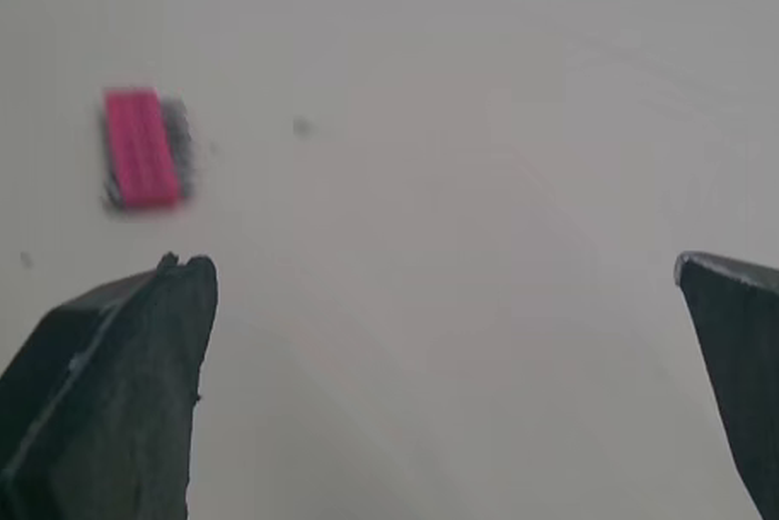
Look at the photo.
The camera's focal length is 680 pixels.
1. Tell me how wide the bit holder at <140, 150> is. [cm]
2.8 cm.
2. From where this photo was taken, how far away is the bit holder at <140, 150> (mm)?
224 mm.
